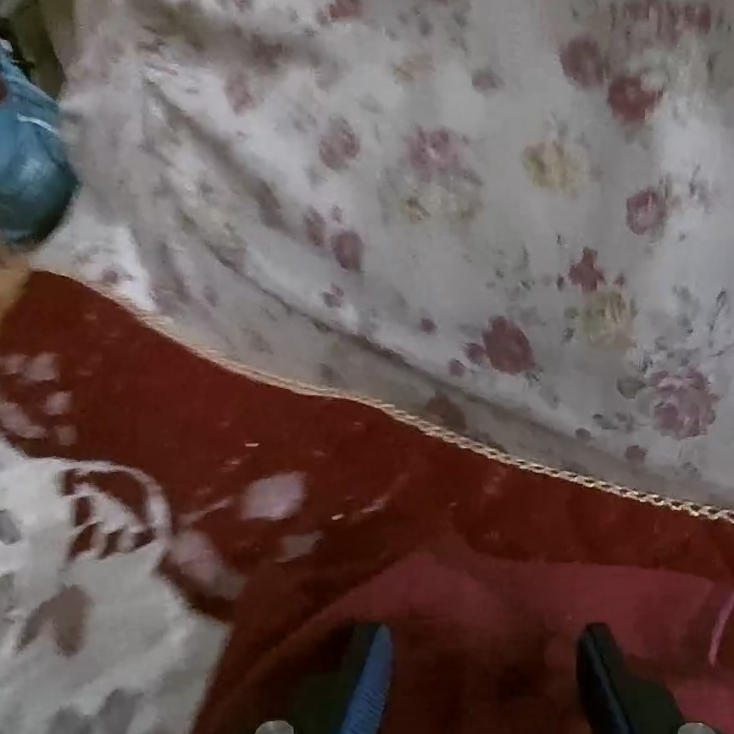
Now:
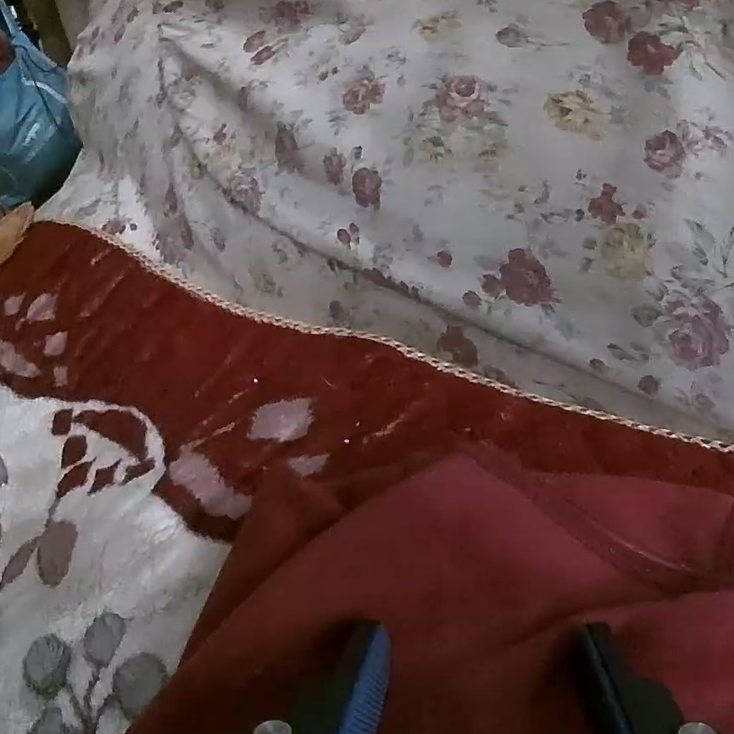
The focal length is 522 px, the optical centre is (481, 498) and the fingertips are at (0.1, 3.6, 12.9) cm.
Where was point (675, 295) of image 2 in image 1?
[659, 366]
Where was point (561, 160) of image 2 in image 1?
[539, 222]
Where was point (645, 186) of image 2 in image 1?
[626, 250]
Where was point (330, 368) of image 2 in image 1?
[322, 434]
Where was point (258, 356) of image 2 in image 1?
[254, 420]
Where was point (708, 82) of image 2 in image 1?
[692, 129]
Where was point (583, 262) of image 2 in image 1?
[565, 332]
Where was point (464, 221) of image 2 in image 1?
[445, 288]
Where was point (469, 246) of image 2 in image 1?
[450, 313]
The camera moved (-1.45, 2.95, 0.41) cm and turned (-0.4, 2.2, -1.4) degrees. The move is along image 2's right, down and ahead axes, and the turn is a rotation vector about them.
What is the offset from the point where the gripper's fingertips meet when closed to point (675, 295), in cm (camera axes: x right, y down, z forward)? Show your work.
Same point in image 1: (659, 366)
Lens distortion: too large to triangulate
Depth ≈ 18.4 cm
Right of the camera ≈ 7.6 cm
Down from the camera ≈ -8.0 cm
From the fingertips = (right, down, depth) - fingertips = (7.6, -8.0, 18.4) - (0.1, 3.6, 12.9) = (7.5, -11.6, 5.5) cm
If I closed now, would that point be between the fingertips? no
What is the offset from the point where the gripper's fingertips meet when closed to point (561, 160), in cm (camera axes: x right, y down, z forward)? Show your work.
Same point in image 1: (539, 222)
Lens distortion: too large to triangulate
Depth ≈ 18.0 cm
Right of the camera ≈ 3.3 cm
Down from the camera ≈ -13.9 cm
From the fingertips = (right, down, depth) - fingertips = (3.3, -13.9, 18.0) - (0.1, 3.6, 12.9) = (3.2, -17.5, 5.1) cm
If I closed now, would that point be between the fingertips? no
